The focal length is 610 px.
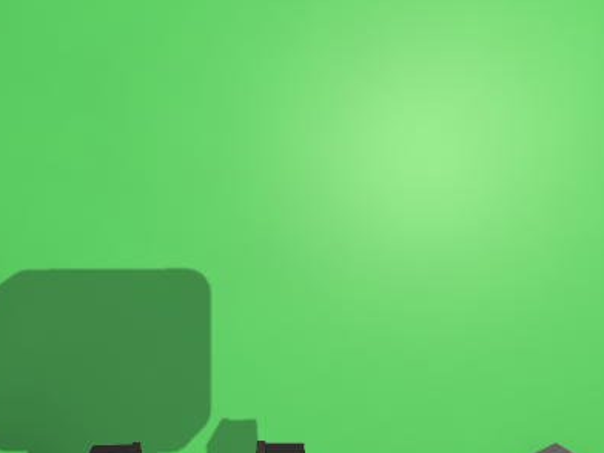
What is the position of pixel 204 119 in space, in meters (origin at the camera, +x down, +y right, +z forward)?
(-0.033, -0.030, 0.183)

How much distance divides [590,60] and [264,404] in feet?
0.46

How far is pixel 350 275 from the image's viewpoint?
0.18m

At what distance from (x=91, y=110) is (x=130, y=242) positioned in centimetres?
4.3

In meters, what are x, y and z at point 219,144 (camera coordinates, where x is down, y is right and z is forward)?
(-0.025, -0.025, 0.183)

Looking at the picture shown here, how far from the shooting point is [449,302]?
0.18m

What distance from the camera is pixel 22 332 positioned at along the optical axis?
0.18m

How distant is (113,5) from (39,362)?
0.369 ft

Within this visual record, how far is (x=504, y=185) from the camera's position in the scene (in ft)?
0.60

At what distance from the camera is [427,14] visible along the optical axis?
18.4cm

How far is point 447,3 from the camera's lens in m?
0.18

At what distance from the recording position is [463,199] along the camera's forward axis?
0.18m

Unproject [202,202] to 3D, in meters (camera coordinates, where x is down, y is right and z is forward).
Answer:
(-0.007, -0.030, 0.182)

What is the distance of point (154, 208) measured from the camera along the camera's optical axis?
7.17 inches

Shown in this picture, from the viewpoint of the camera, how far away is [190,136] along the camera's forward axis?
0.599ft

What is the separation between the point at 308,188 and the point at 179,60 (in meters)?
0.06
